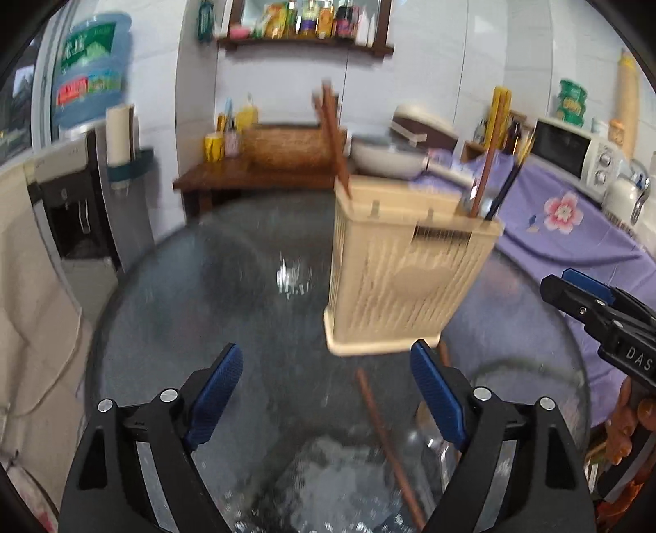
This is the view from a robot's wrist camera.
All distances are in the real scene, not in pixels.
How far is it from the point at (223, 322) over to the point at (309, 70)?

Around 113.0 centimetres.

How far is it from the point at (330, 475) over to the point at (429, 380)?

Around 14.6 centimetres.

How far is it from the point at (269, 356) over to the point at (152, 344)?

Around 14.2 centimetres.

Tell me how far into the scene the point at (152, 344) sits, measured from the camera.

Around 23.0 centimetres.

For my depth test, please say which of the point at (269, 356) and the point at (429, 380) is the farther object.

The point at (269, 356).

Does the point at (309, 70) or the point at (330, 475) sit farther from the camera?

The point at (309, 70).

